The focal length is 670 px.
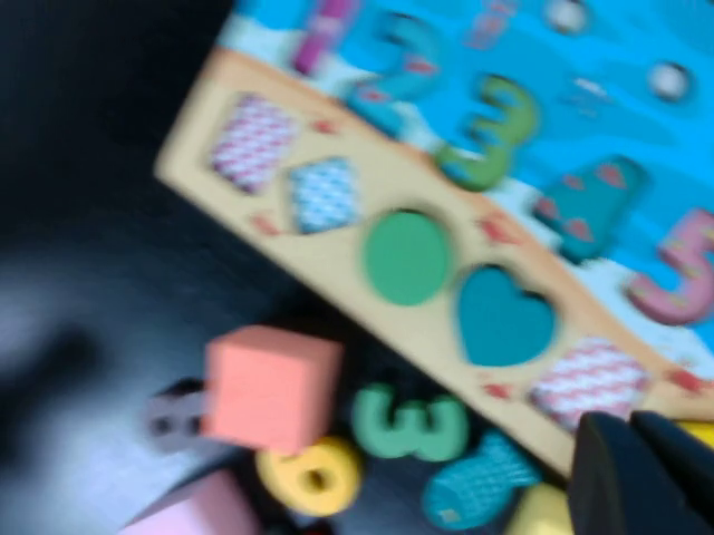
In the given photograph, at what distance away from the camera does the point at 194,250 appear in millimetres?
282

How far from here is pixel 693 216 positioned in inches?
8.95

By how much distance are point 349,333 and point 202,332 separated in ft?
0.211

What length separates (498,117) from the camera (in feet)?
0.784

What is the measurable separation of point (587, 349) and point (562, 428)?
1.21 inches

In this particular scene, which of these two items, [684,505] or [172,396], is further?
[172,396]

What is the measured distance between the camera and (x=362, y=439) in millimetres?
270

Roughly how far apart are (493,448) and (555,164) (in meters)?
0.107

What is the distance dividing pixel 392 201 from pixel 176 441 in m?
0.136

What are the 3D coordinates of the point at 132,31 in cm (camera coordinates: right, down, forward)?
(-8.7, -9.9, 27.5)

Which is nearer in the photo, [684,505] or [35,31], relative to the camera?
[684,505]

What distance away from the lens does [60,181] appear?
11.53 inches

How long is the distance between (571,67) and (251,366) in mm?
155

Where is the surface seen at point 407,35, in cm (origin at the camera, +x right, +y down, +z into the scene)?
(2.2, -8.7, 24.4)

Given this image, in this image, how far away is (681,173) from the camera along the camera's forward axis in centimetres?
22.6

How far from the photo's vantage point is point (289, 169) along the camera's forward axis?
0.866ft

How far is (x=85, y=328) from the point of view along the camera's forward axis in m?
0.299

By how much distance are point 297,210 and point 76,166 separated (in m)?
0.101

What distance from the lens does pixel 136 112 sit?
0.280 m

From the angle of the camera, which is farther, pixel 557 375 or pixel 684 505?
pixel 557 375

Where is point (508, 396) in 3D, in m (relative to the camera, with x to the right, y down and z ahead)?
(0.059, 0.045, 0.249)
